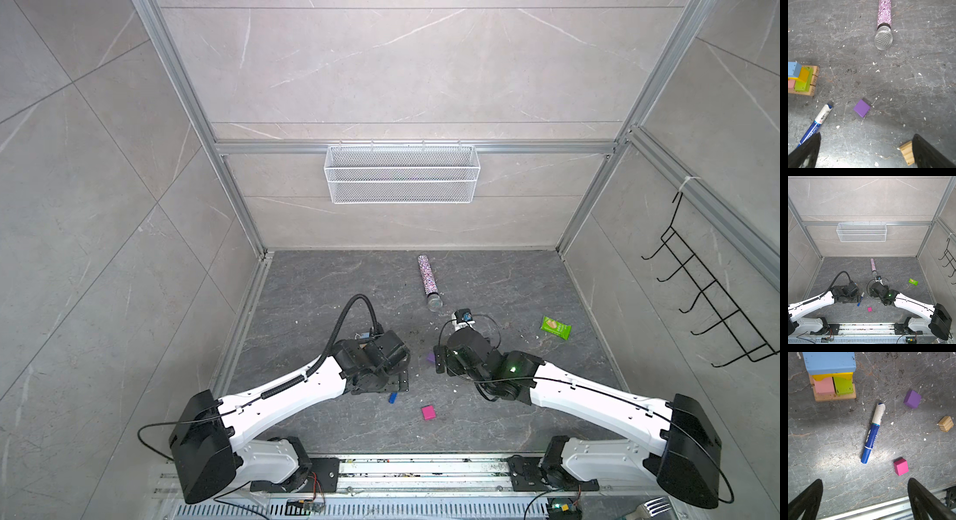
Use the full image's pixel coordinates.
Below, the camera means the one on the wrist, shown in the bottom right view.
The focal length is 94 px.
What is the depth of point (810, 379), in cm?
17.5
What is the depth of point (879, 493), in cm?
24.9
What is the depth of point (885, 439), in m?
0.231
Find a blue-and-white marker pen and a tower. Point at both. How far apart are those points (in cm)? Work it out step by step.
Blue-and-white marker pen: pixel (873, 433), depth ~ 20.1 cm
Tower: pixel (833, 381), depth ~ 16.1 cm
Gap in the image plane ~ 11.0 cm
Depth gap = 20.1 - 16.1 = 4.0 cm
Straight-line distance = sqrt(gap in the image plane**2 + depth gap**2) = sqrt(11.0**2 + 4.0**2) = 11.7 cm
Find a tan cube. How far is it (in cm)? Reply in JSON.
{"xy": [946, 423], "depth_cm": 25.7}
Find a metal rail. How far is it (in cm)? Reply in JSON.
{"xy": [876, 509], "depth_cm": 25.2}
